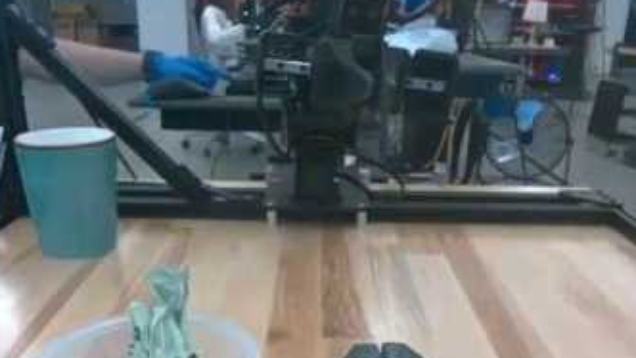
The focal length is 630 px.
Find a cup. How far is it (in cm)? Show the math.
Position in the image: (64, 154)
Edge pixels: (25, 192), (115, 192)
Size in the image = 115 - 25 = 90 px
True size ~ 8.4 cm
Distance from the camera = focal length * true size / size in the image = 630 * 8.4 / 90 = 58.8 cm
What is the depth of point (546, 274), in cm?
61.5
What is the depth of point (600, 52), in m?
3.938
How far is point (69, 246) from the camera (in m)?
0.620
